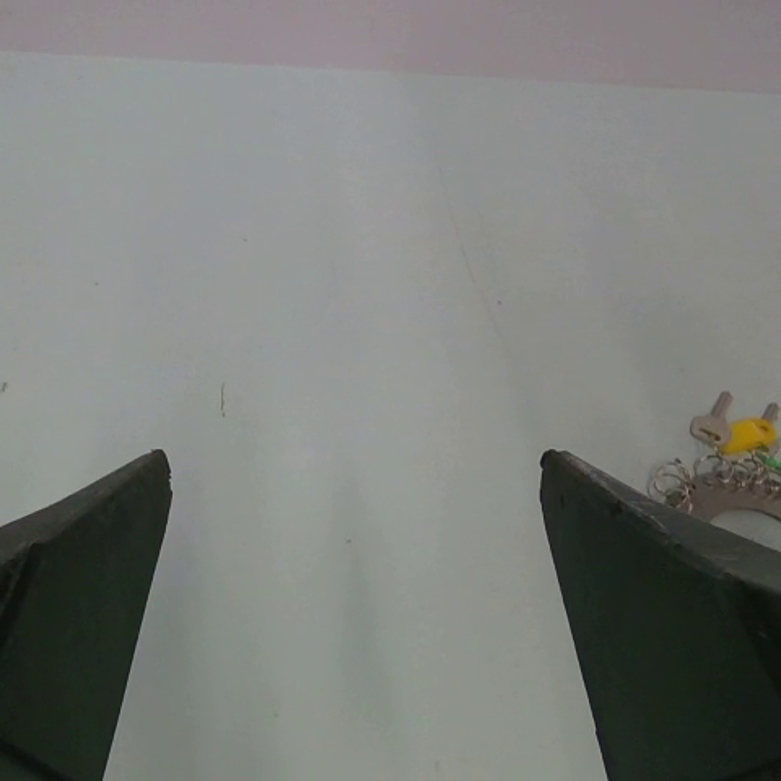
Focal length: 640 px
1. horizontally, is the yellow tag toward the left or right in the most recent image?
right
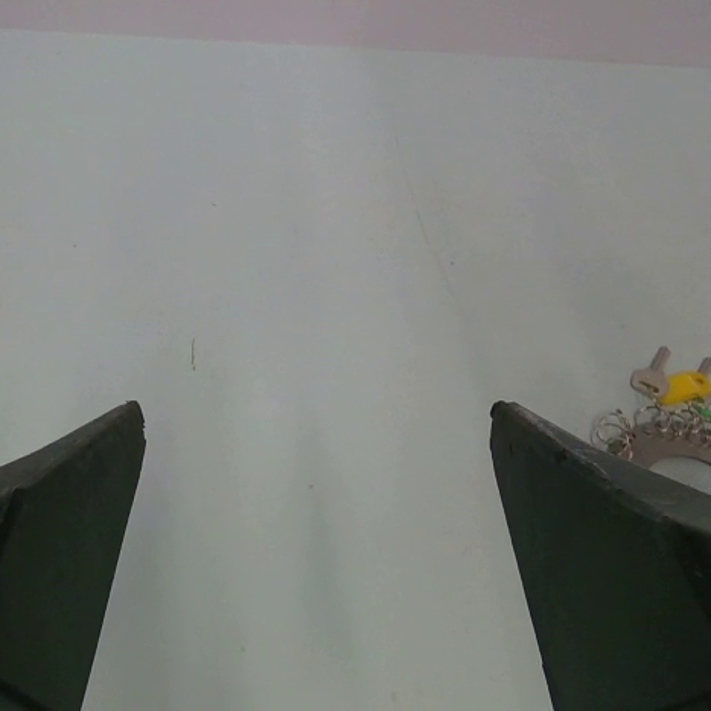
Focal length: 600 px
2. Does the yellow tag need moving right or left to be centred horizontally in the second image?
left
